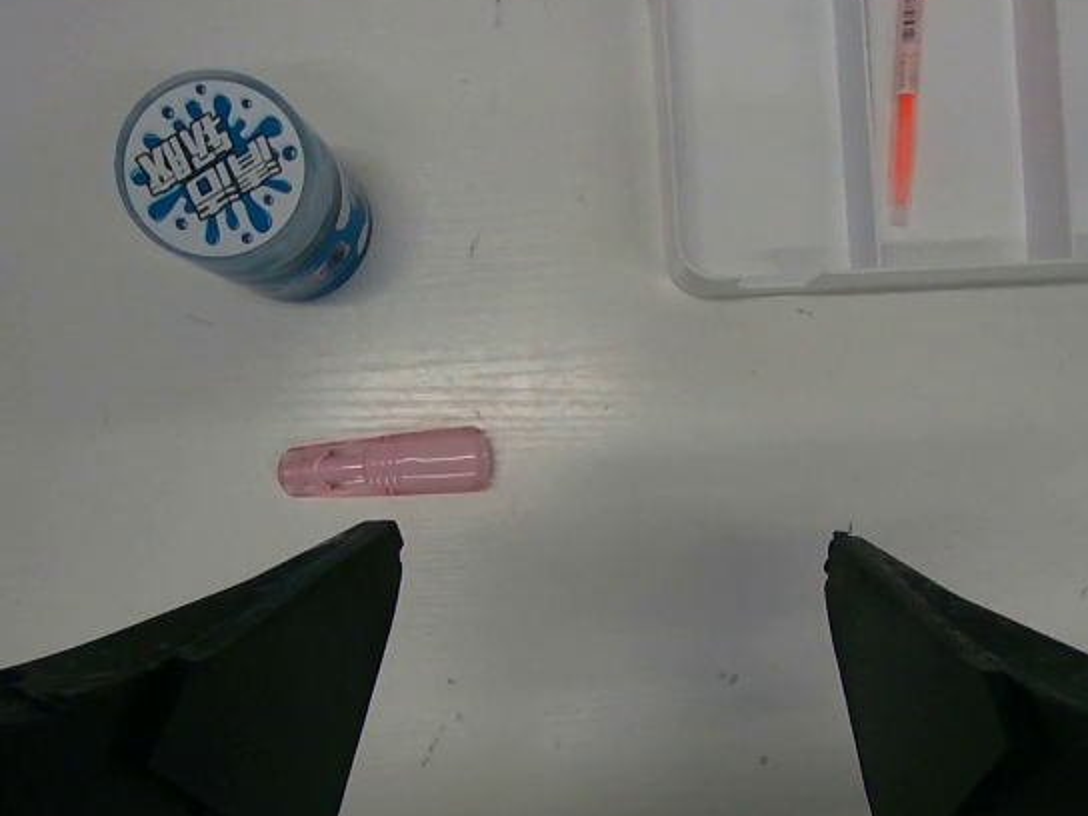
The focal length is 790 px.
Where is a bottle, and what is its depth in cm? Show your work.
Location: (229, 181)
Endpoints: (179, 255), (307, 127)
Size in pixels = √((307 - 179)² + (255 - 127)²) = 181 px
Actual size ≈ 6.0 cm
Depth = focal length × actual size / size in pixels = 790 × 6.0 / 181 = 26.2 cm
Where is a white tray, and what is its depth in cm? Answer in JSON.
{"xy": [1083, 135], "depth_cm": 34.1}
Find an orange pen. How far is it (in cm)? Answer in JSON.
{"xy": [905, 165], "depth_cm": 33.7}
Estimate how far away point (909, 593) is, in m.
0.107
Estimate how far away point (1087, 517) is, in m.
0.347
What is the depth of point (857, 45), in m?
0.333
